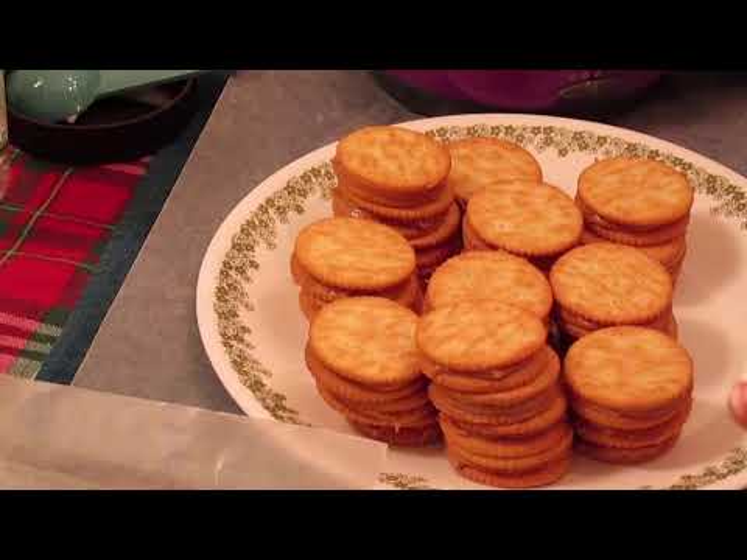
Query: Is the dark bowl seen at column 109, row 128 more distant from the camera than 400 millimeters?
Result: yep
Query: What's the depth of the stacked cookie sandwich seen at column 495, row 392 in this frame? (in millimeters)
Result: 648
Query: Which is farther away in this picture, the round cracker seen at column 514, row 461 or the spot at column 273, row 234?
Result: spot at column 273, row 234
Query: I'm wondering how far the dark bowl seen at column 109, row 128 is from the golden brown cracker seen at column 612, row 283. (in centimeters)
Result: 27
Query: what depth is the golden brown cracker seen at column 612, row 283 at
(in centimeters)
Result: 72
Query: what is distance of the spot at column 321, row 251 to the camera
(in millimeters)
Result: 726
